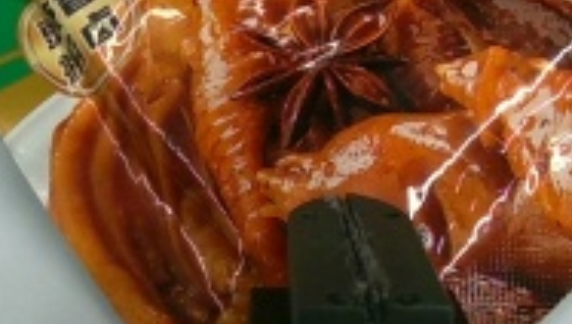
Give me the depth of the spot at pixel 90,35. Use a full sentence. The spot at pixel 90,35 has a depth from the camera of 130 mm.
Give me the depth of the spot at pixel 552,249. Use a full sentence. The spot at pixel 552,249 has a depth from the camera of 113 mm.
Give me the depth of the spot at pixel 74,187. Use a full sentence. The spot at pixel 74,187 has a depth from the camera of 120 mm.
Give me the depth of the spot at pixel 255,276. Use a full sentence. The spot at pixel 255,276 has a depth from the camera of 109 mm.
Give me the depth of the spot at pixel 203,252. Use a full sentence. The spot at pixel 203,252 has a depth from the camera of 115 mm.
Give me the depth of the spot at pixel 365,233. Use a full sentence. The spot at pixel 365,233 has a depth from the camera of 87 mm.
